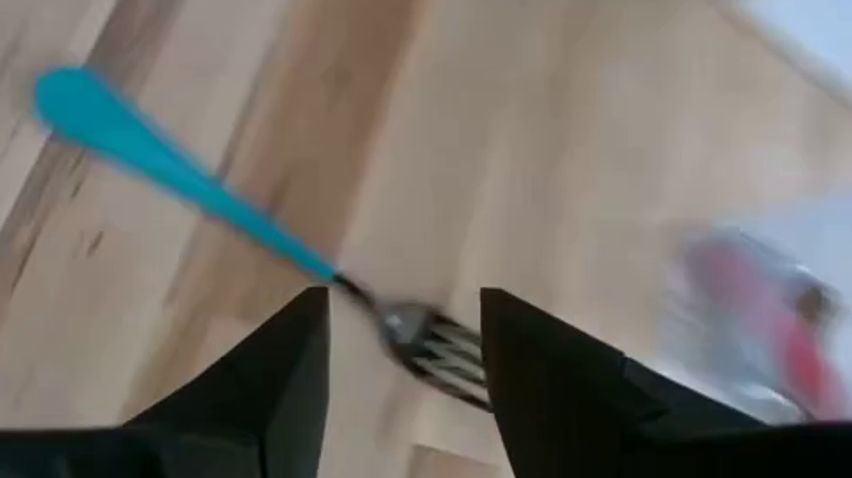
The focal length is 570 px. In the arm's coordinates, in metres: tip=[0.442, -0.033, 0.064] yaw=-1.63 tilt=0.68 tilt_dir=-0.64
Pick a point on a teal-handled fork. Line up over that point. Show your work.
Teal-handled fork: at (92, 116)
Where the gripper would land: (298, 313)
Gap right in the picture ≈ -0.061 m
Gap up in the picture ≈ 0.051 m
Picture right, in the arm's axes = (cos(yaw), sin(yaw)) = (cos(-1.63), sin(-1.63)) = (-0.059, -0.998)
Picture up, in the arm's axes = (-sin(yaw), cos(yaw)) = (0.998, -0.059)
Move = gap right × picture right + gap up × picture up = -0.061 × (-0.059, -0.998) + 0.051 × (0.998, -0.059) = (0.054, 0.058) m
New position = tip + move = (0.442, -0.033) + (0.054, 0.058) = (0.496, 0.025) m
Distance to move = √(0.054² + 0.058²) = 0.079 m
Lined up already (within 0.02 m)? 0.079 ≥ 0.02, so no
